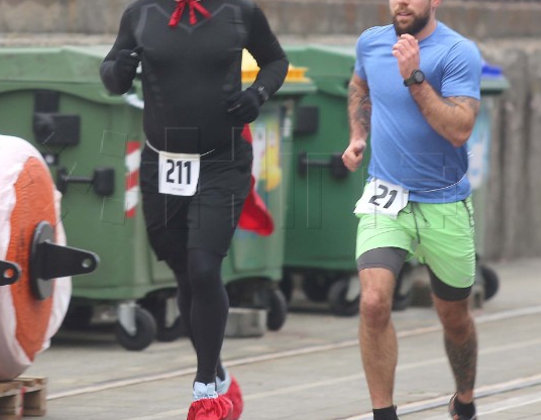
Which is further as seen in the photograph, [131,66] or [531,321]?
[531,321]

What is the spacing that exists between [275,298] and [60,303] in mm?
6753

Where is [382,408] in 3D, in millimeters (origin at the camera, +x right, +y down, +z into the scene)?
(385, 685, 13175)

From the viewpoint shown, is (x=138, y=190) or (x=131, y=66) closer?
(x=131, y=66)

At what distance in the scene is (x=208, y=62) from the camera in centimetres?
1495

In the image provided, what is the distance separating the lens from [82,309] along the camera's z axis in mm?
22542

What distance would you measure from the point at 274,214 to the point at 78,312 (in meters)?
1.66

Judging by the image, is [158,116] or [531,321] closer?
[158,116]

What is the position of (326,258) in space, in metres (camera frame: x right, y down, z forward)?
(0.37, 0.32, 24.95)

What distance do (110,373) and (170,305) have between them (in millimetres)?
2604

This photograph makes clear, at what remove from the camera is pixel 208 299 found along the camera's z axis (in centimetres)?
1488

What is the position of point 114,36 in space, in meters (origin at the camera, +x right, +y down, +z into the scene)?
(-1.07, -1.19, 26.09)

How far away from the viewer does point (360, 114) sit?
46.3 feet

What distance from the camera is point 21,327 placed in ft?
51.6

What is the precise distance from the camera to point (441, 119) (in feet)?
43.0

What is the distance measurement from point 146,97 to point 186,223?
0.56m

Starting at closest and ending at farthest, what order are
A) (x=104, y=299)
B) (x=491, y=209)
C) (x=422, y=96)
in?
1. (x=422, y=96)
2. (x=104, y=299)
3. (x=491, y=209)

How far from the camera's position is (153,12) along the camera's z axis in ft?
49.5

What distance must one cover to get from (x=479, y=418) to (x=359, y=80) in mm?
2494

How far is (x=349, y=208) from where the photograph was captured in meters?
24.9

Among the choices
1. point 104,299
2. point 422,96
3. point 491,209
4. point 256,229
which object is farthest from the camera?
point 491,209

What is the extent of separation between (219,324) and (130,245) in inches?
241

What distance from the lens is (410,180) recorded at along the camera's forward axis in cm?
1340
